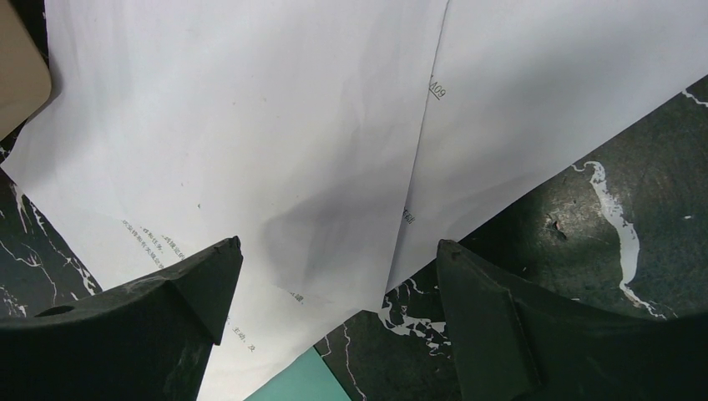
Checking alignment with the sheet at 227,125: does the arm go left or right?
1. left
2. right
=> 1
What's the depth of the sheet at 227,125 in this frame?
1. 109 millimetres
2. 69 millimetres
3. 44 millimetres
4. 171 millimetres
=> 4
